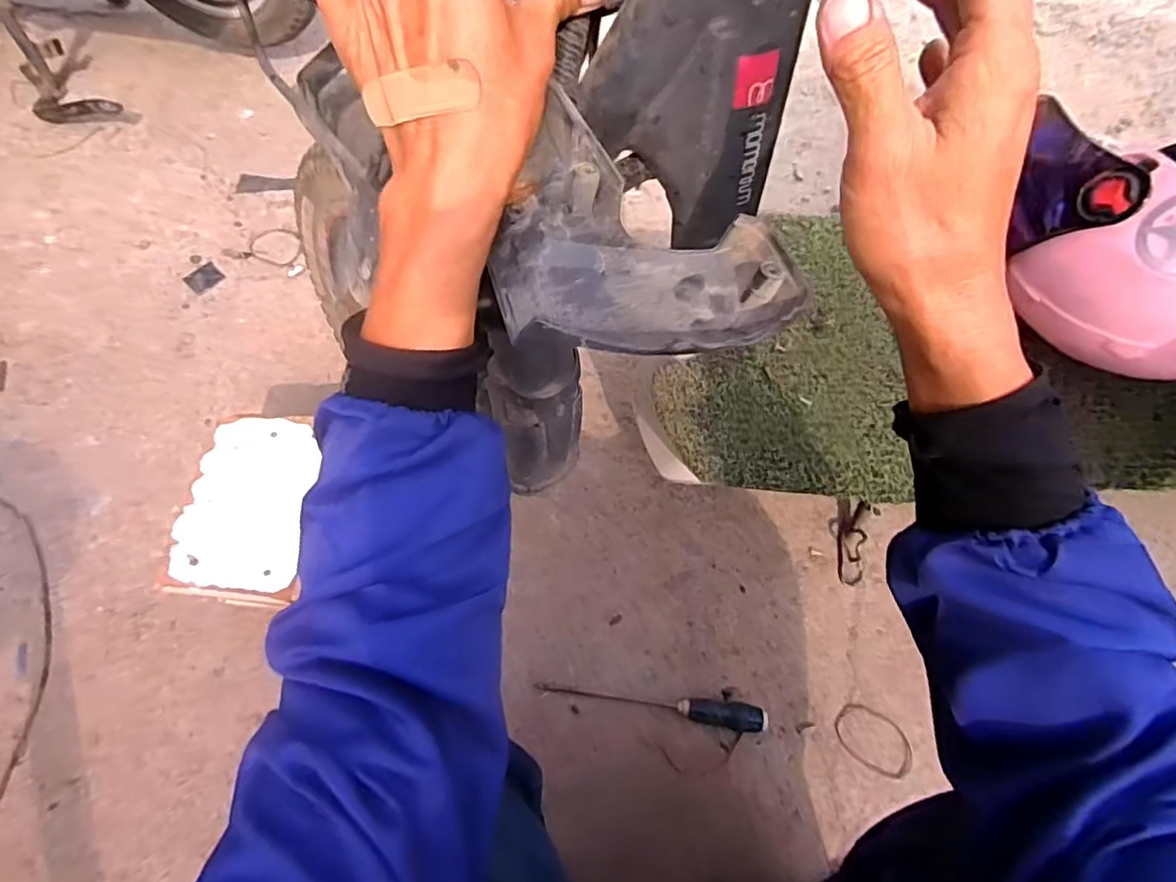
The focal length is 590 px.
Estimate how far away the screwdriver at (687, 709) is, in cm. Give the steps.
Opposite edges: (539, 682), (766, 730)
True span across the view ≈ 27.2 cm
Apparent span = √((766 - 539)² + (730 - 682)²) = 232 px
Distance = focal length × true span / apparent span = 590 × 27.2 / 232 = 69.2 cm
